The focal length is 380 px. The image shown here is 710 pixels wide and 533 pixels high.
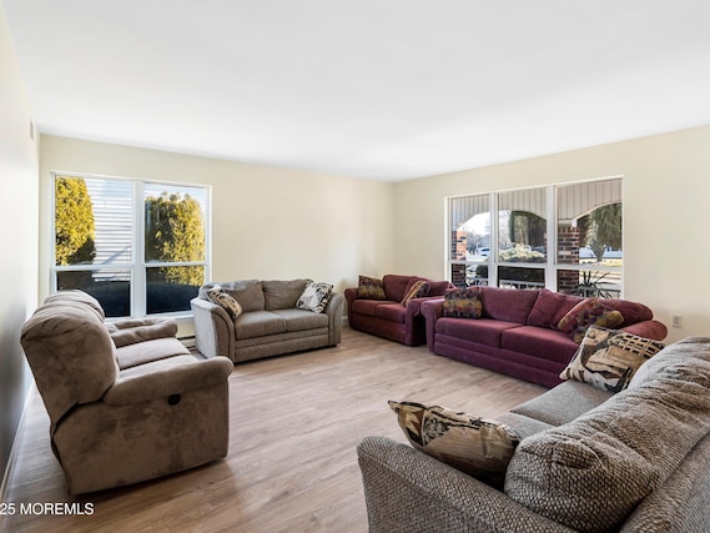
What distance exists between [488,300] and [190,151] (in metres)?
4.04

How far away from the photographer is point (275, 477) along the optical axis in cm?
217

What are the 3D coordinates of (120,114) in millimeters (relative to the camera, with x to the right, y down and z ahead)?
(-2045, -1332, 3414)

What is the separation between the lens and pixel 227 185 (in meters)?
5.15

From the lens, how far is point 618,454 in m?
0.88

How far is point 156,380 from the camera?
2.09 meters

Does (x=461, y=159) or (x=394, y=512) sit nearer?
(x=394, y=512)

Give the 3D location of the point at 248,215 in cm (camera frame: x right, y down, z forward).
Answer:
(-146, -71, 532)

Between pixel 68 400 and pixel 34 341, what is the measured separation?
13.6 inches

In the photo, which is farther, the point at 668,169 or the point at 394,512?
the point at 668,169

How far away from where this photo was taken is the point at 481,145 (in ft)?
14.0

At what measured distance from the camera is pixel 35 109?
10.9ft

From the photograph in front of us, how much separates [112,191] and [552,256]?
17.5 ft

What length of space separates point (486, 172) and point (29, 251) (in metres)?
5.16

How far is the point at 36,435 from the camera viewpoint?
2.70 metres

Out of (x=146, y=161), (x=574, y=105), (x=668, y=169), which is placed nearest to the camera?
(x=574, y=105)

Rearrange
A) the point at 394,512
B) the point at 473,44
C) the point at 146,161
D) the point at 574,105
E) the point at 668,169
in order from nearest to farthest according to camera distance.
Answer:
the point at 394,512, the point at 473,44, the point at 574,105, the point at 668,169, the point at 146,161

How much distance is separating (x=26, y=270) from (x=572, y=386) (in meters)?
4.02

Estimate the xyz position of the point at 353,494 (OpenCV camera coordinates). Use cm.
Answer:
(0, 120, 200)

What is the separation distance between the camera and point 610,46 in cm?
216

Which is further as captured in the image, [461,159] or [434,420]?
[461,159]

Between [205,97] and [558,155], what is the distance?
13.0 feet

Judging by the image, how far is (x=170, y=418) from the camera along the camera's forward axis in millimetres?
2159
